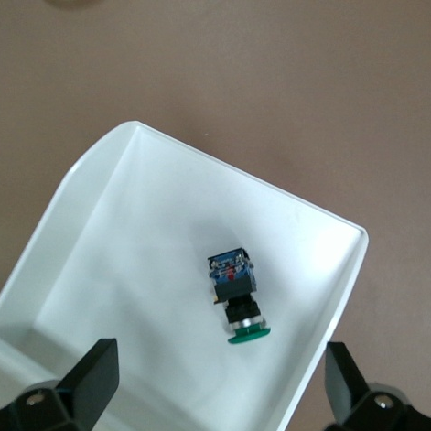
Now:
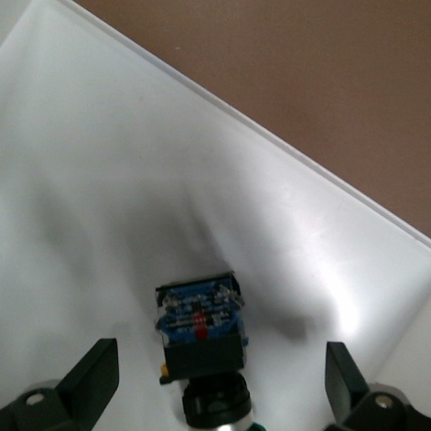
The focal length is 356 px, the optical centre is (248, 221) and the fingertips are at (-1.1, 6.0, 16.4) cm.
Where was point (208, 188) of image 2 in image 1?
[227, 210]
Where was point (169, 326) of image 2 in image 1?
[215, 275]
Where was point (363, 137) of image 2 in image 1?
[323, 170]
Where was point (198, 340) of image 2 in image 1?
[230, 280]
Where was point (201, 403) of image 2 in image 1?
[234, 309]
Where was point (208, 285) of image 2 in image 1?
[231, 253]
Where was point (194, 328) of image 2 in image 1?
[227, 275]
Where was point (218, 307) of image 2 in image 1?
[237, 263]
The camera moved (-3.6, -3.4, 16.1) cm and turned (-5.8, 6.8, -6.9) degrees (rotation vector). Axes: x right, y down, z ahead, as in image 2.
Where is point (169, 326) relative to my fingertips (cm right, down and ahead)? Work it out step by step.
In image 1: (215, 275)
Lens distortion: small
Without the rotation = (215, 275) rotated by (5.8, -6.8, 6.9) degrees = (168, 232)
Parallax in y = 232 − 326 = -94 px
Pixels from centre = 232 − 221 = 11 px
Depth = (focal length × move down − pixels from centre × move ahead) / parallax = (356 × (-3.4) − 11 × 16.1) / (-94) = (-1210.4 − 177.1) / (-94) = -1387.5 / (-94) = 14.8 cm
Right of the camera = (x − centre x) × depth / focal length = (169 − 248) × 14.8 / 356 = -3.3 cm
Down from the camera = (y − centre y) × depth / focal length = (326 − 221) × 14.8 / 356 = 4.4 cm
From the fingertips = (right, down, depth) − fingertips = (-3.3, 4.4, 14.8) − (-1.1, 6.0, 16.4) = (-2.2, -1.6, -1.6) cm
Would the fingertips close on that exact spot? maybe
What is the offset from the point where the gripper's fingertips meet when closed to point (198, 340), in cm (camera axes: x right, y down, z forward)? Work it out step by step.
In image 1: (230, 280)
Lens distortion: small
Without the rotation = (230, 280) rotated by (5.8, -6.8, 6.9) degrees = (183, 239)
Parallax in y = 239 − 340 = -101 px
Pixels from centre = 239 − 221 = 18 px
Depth = (focal length × move down − pixels from centre × move ahead) / parallax = (356 × (-3.4) − 18 × 16.1) / (-101) = (-1210.4 − 289.8) / (-101) = -1500.2 / (-101) = 14.9 cm
Right of the camera = (x − centre x) × depth / focal length = (198 − 248) × 14.9 / 356 = -2.1 cm
Down from the camera = (y − centre y) × depth / focal length = (340 − 221) × 14.9 / 356 = 5.0 cm
From the fingertips = (right, down, depth) − fingertips = (-2.1, 5.0, 14.9) − (-1.1, 6.0, 16.4) = (-1.0, -1.0, -1.5) cm
Would the fingertips close on that exact spot? maybe
